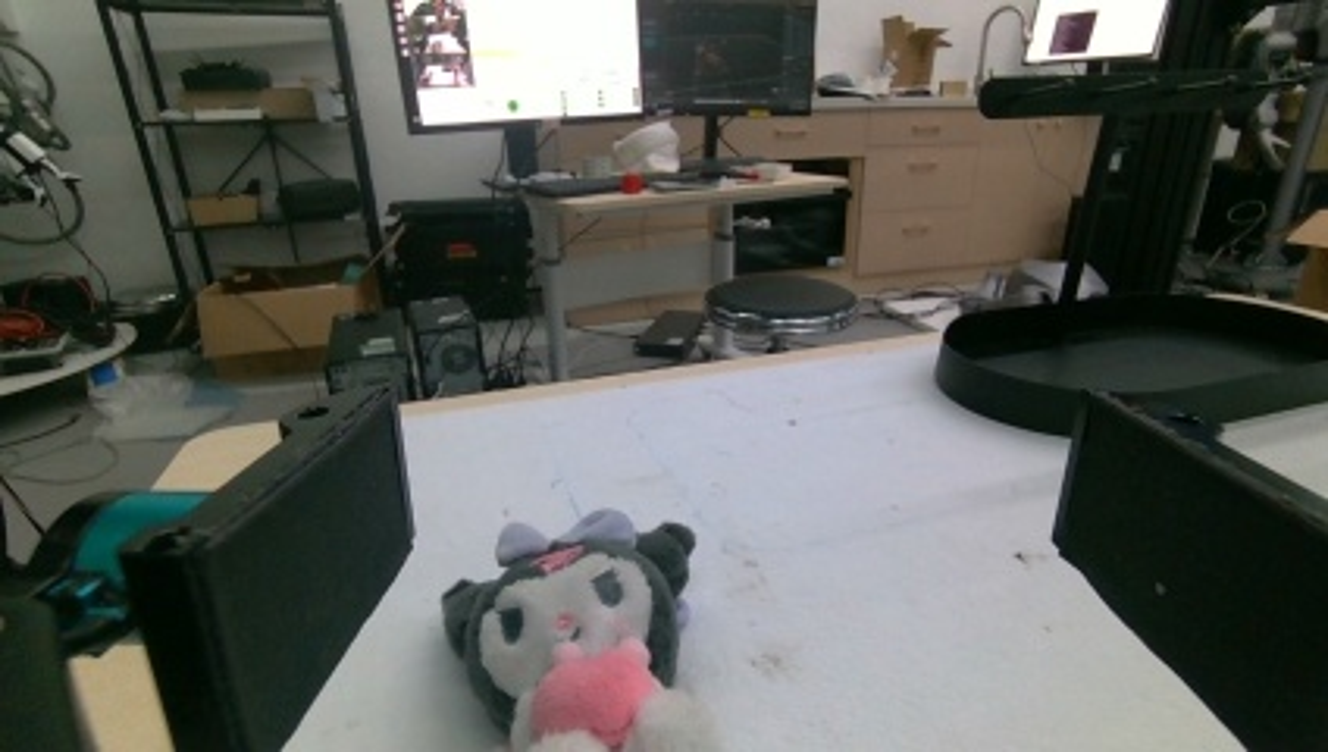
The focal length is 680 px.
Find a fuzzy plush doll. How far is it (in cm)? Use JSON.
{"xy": [559, 631], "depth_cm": 18.3}
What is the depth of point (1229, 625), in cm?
6.6
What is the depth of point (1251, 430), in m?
0.390
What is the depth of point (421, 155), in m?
2.828
